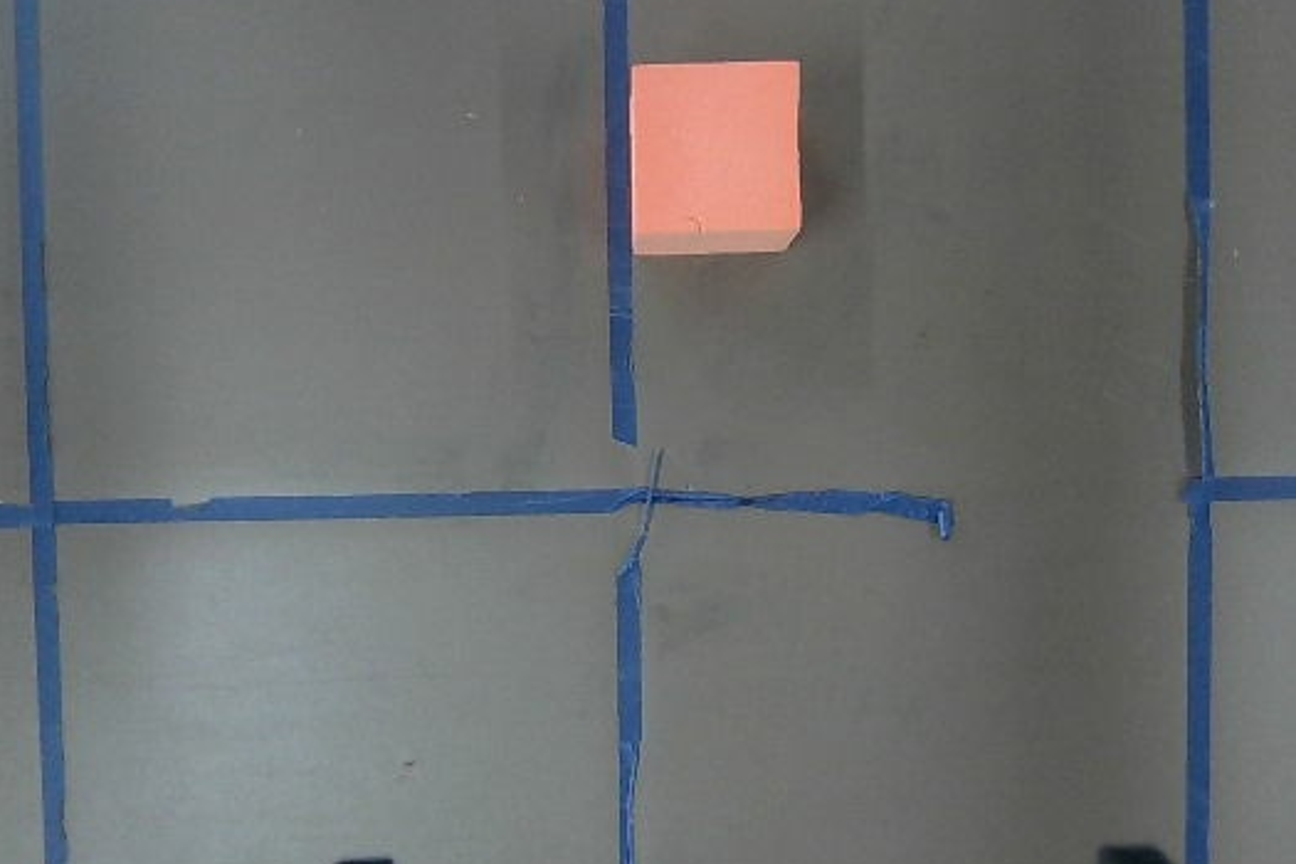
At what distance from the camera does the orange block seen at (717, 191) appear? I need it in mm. About 415 mm from the camera.
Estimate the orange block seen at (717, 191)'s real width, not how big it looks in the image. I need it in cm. roughly 6.0 cm
